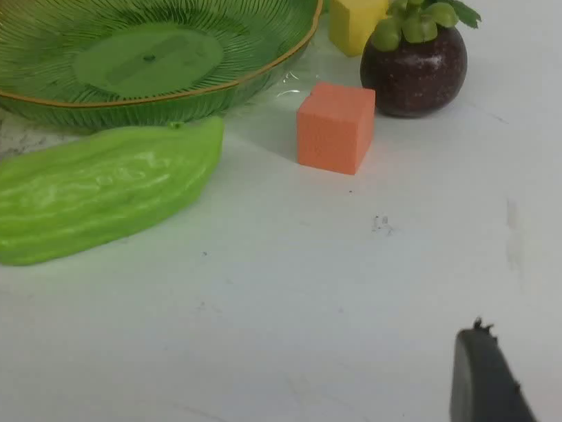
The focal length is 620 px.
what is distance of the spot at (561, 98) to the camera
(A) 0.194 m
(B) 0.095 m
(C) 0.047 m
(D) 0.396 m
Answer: D
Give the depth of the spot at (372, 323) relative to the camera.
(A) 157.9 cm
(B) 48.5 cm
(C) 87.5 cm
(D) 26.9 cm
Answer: D
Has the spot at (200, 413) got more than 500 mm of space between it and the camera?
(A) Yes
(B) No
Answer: B
